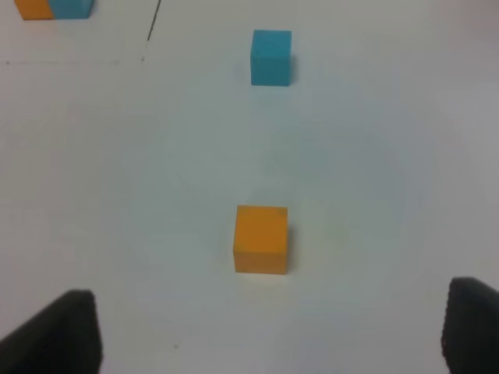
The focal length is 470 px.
Does the hand's line of travel pass the blue cube at [272, 57] at a distance of 20 mm or less? Reply YES or NO.
Answer: NO.
Need to know: does aligning with the orange cube at [261, 239] require a leftward move of the jaws? Reply YES or NO.
Answer: NO.
Guess how far the blue cube at [272, 57] is from the lens.
Answer: About 481 mm.
How far ahead of the fingertips is the orange cube at [261, 239], measured along the gripper's pointing direction?
Answer: About 214 mm.
